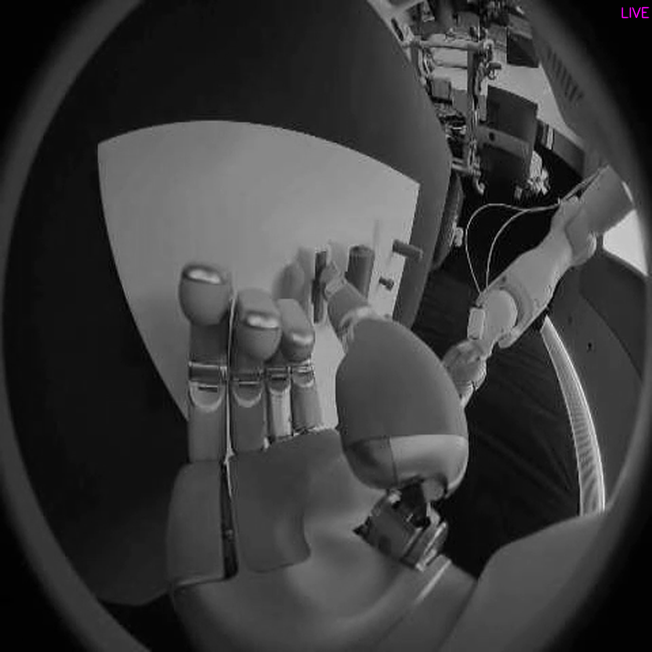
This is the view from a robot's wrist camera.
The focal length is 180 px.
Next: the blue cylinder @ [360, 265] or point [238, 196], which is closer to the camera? point [238, 196]
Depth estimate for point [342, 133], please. 11.9 centimeters
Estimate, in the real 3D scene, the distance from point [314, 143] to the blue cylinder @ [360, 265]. 8.6 centimeters
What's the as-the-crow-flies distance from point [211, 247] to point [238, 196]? 2.7 centimeters
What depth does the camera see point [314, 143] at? 10.4 centimeters
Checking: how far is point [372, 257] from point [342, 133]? 9.0 centimeters
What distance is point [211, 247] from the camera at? 8.5 centimeters
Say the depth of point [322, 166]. 11.6 centimeters
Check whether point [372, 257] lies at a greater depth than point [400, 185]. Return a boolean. false
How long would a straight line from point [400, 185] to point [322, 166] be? 15.7 centimeters
